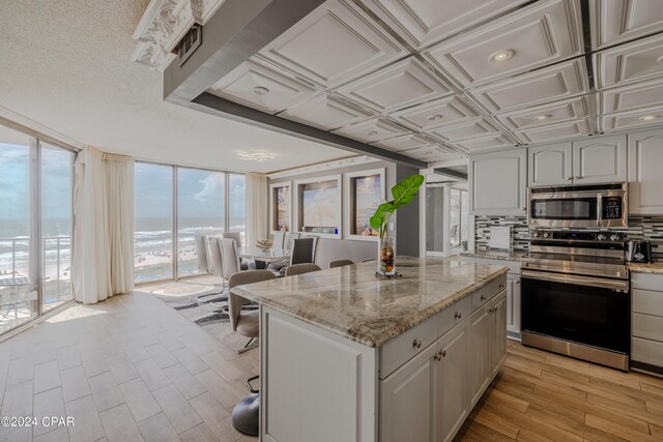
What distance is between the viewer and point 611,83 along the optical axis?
1974 mm

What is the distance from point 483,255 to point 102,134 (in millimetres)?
5199

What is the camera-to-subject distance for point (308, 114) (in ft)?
8.64

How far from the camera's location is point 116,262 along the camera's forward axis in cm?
500

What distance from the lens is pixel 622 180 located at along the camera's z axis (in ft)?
9.66

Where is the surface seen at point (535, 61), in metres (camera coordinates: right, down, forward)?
(1.22, -0.96, 1.73)

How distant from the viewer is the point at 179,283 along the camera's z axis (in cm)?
587

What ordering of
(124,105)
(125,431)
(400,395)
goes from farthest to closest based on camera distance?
(124,105), (125,431), (400,395)

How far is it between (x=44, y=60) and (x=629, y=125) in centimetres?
500

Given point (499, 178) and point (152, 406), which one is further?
point (499, 178)

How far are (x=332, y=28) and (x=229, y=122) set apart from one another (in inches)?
89.2

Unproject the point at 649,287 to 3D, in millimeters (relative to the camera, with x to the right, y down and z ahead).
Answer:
(2787, 582, 2535)

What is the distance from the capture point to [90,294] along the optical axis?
176 inches

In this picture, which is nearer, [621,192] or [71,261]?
[621,192]

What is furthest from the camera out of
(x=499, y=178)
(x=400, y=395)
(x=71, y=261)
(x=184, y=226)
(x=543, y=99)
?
(x=184, y=226)

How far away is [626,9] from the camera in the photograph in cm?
130

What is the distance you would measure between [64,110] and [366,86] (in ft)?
10.5

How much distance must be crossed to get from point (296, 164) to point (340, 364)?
16.9 feet

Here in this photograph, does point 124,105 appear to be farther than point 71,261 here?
No

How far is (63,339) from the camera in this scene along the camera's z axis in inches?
127

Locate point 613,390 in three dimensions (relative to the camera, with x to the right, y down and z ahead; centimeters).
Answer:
(229, 138, 234)

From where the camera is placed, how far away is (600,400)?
2219mm

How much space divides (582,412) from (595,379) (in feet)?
2.14
